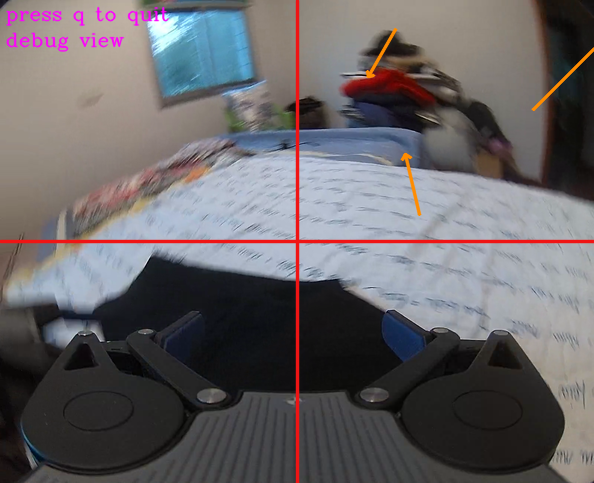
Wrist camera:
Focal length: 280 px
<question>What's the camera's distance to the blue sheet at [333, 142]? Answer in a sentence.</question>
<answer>The blue sheet at [333, 142] lies at roughly 47.0 inches from the camera.</answer>
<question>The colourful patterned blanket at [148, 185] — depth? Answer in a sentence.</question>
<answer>The colourful patterned blanket at [148, 185] lies at roughly 42.5 inches from the camera.</answer>
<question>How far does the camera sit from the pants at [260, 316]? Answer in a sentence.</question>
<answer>Looking through the camera, the pants at [260, 316] are about 12.1 inches away.</answer>
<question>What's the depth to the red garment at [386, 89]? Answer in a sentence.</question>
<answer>The camera's distance to the red garment at [386, 89] comes out to 63.2 inches.</answer>
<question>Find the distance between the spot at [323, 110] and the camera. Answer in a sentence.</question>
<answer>Judging by eye, the spot at [323, 110] is 108.1 inches from the camera.</answer>
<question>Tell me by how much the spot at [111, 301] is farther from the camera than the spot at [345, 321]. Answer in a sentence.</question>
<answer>How much farther the spot at [111, 301] is than the spot at [345, 321] from the camera: 3.6 inches.</answer>
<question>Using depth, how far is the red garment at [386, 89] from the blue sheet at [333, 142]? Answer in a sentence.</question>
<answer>The segment joining the red garment at [386, 89] and the blue sheet at [333, 142] has a length of 34.2 inches.</answer>
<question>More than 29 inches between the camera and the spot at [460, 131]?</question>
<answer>Yes.</answer>
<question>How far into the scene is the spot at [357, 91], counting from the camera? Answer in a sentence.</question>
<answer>The distance from the camera to the spot at [357, 91] is 71.9 inches.</answer>
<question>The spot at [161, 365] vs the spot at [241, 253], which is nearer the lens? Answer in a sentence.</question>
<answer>Weighing the spot at [161, 365] against the spot at [241, 253] for camera distance, the nearer is the spot at [161, 365].</answer>
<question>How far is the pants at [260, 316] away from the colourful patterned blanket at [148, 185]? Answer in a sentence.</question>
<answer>Going straight from the pants at [260, 316] to the colourful patterned blanket at [148, 185] covers 41.6 inches.</answer>
